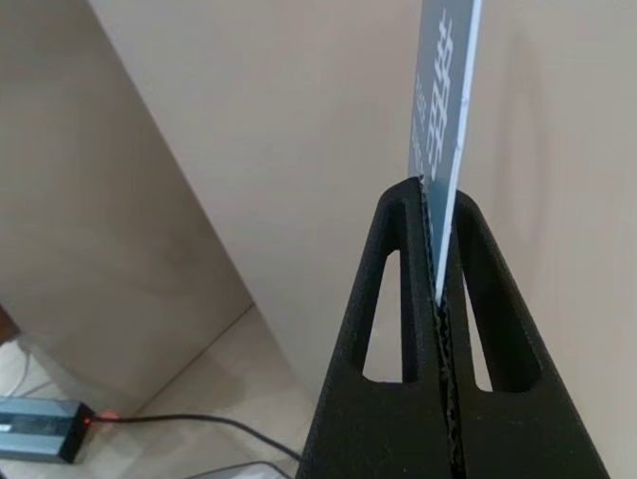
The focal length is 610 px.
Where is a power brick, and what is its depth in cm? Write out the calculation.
Position in the image: (27, 428)
Edge pixels: (26, 460), (30, 399)
Apparent size = √((30 − 26)² + (460 − 399)²) = 61 px
Real size ≈ 10.2 cm
Distance = focal length × real size / apparent size = 610 × 10.2 / 61 = 102.0 cm
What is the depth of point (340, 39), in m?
0.371
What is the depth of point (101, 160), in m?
0.876
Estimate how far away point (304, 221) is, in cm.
54.7
